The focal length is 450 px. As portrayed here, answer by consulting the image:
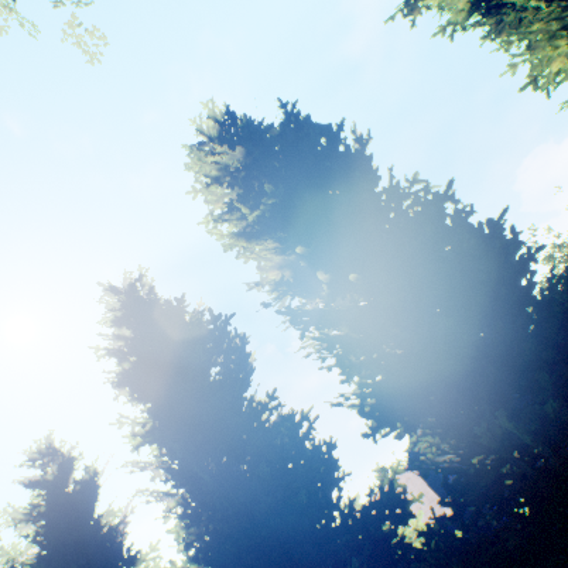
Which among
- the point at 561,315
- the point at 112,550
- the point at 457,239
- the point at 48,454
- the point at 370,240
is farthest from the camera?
the point at 48,454

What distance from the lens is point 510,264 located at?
6.66 meters

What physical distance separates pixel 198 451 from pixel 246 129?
22.2 ft

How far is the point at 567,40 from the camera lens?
8.75 meters

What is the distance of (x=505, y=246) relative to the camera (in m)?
6.39

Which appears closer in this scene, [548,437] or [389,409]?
[548,437]

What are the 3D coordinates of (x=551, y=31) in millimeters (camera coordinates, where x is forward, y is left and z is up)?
(8821, -4605, 4395)

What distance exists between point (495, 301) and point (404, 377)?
5.69 ft

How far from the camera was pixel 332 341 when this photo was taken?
703cm

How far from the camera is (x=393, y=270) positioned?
21.4 feet

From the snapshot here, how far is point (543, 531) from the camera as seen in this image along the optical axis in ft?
17.6

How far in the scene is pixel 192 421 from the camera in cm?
920

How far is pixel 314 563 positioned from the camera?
8162 millimetres

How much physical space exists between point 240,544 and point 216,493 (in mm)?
898

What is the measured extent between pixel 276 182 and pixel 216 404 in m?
4.32

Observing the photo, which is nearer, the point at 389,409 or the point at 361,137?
the point at 389,409

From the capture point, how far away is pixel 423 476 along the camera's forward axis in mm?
5082

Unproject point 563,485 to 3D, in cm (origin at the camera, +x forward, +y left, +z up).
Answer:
(540, -307, -227)

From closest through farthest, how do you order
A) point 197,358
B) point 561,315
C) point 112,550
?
point 561,315
point 197,358
point 112,550

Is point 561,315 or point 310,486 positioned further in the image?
point 310,486

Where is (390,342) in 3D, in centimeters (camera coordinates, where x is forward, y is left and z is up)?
(738, -163, -95)

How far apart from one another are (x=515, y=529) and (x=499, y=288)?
3.19m

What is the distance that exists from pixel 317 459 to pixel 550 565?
4294mm
